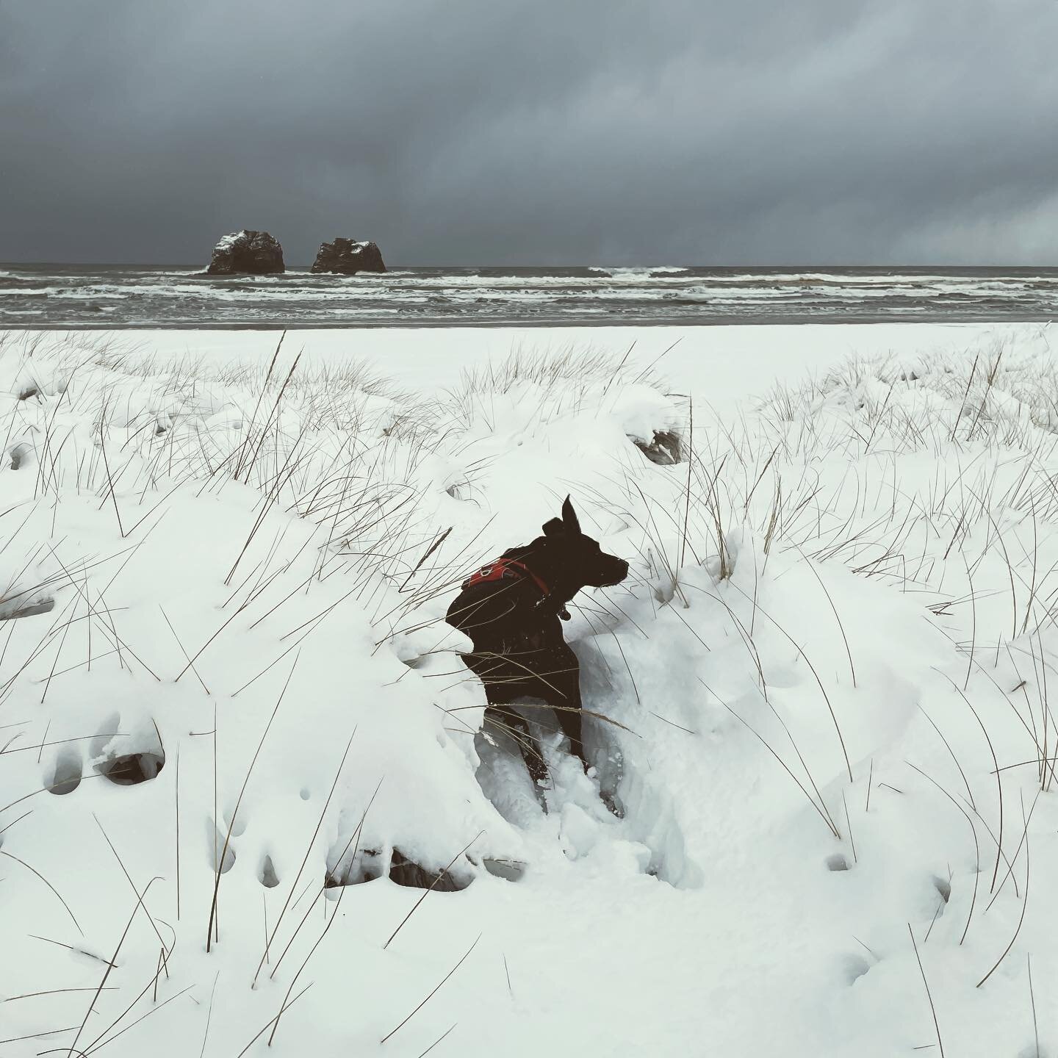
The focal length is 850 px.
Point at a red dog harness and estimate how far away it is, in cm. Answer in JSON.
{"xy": [516, 572], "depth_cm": 219.1}
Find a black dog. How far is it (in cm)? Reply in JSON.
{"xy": [533, 627], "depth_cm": 216.9}
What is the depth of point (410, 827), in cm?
169.0
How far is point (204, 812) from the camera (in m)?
1.53
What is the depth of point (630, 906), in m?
1.69
